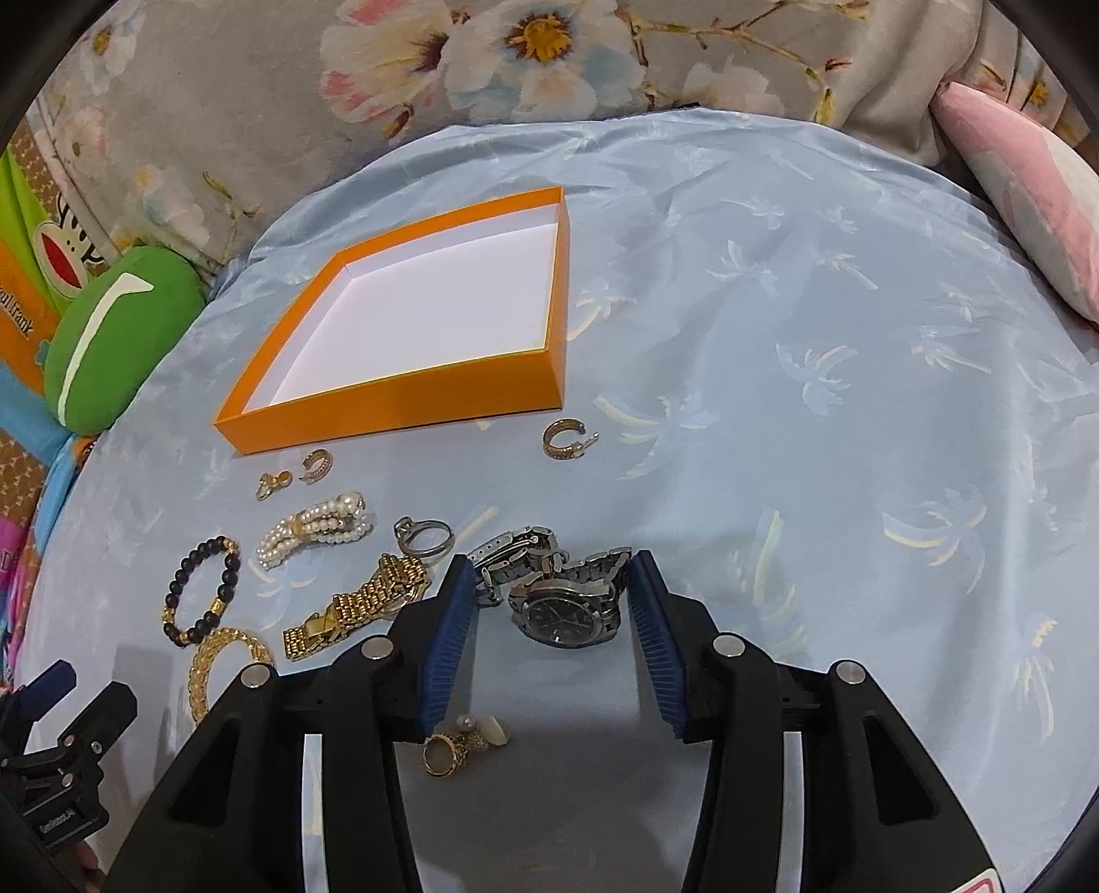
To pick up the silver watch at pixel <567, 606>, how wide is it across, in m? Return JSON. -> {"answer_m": 0.030}
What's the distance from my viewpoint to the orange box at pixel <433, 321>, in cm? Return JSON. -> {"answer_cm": 24.5}
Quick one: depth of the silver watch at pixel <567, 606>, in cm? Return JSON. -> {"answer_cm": 10.8}
